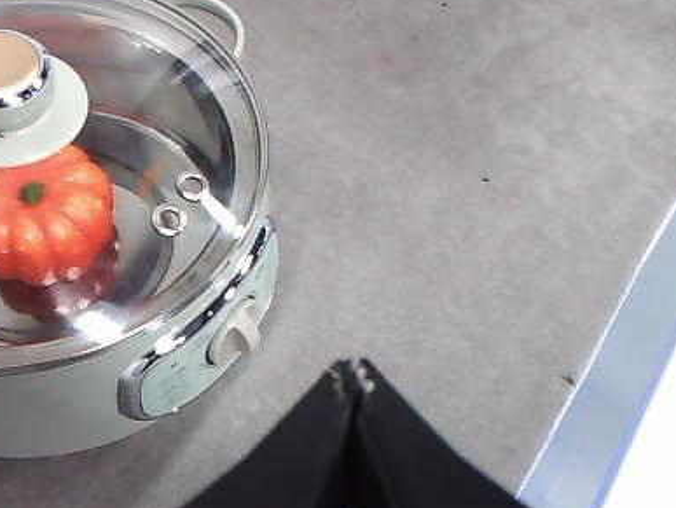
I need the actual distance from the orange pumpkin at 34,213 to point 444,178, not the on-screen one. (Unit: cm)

Around 29.6 centimeters.

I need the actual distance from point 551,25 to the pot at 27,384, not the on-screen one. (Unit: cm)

Around 52.8 centimeters.

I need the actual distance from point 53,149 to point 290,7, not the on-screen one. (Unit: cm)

Around 34.8 centimeters.

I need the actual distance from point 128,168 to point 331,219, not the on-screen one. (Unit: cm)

Around 14.4 centimeters.

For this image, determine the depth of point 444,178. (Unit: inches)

About 23.2 inches from the camera.

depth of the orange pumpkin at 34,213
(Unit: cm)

That's 41.7 centimeters.

